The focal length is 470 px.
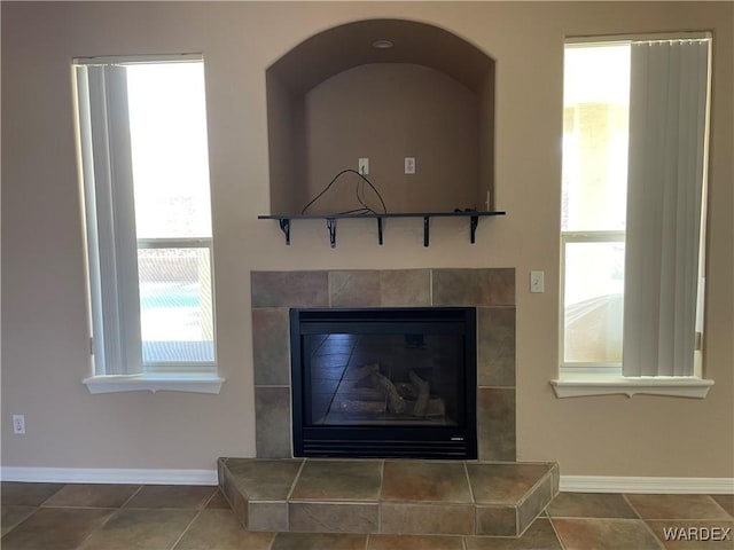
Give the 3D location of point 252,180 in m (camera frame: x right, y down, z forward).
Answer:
(-0.59, -0.49, 2.42)

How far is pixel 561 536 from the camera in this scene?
2062 millimetres

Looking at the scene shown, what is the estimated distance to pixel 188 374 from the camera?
8.45 feet

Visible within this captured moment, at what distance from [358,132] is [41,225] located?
5.94 ft

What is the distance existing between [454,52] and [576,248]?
120 centimetres

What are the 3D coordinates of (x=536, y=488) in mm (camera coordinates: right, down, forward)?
(797, 1008, 2199)

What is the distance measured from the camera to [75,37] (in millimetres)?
2410

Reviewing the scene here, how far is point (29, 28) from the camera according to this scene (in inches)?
95.6

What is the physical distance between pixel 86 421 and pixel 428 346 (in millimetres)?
1924

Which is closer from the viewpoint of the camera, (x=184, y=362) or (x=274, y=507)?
(x=274, y=507)

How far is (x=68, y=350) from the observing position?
100 inches

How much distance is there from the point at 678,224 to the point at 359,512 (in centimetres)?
205

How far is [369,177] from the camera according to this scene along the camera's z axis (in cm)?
279

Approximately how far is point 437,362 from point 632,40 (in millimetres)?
1868

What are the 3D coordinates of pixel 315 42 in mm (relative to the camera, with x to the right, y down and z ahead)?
(-260, -1184, 2379)

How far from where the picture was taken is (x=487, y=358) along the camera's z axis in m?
2.42

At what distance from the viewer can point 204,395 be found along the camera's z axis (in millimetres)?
2514

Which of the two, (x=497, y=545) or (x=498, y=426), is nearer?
(x=497, y=545)

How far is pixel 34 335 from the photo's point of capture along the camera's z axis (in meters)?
2.56

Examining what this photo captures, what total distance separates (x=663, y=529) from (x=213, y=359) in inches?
91.9
